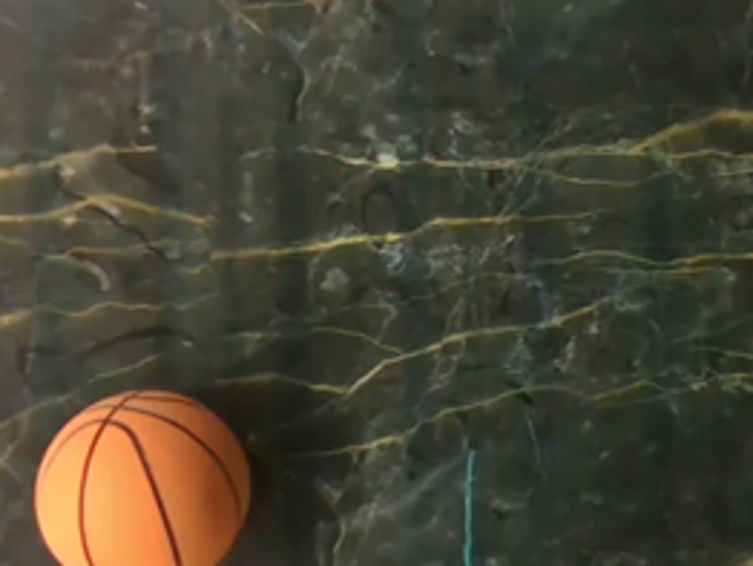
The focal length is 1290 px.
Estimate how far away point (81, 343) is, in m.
0.42
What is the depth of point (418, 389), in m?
0.42
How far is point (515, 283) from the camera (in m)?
0.42
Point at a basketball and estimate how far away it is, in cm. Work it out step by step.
Position in the image: (145, 472)
Edge pixels: (35, 492), (248, 492)
Size in pixels = 248 - 35 = 213 px
True size ≈ 5.9 cm
Distance from the camera = focal length * true size / size in pixels = 1290 * 5.9 / 213 = 35.7 cm
